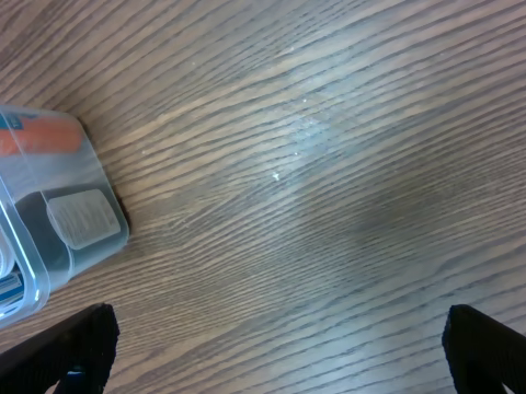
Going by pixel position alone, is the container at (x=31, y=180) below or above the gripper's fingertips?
Above.
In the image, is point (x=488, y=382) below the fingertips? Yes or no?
Yes.
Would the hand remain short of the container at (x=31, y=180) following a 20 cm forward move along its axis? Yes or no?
No.
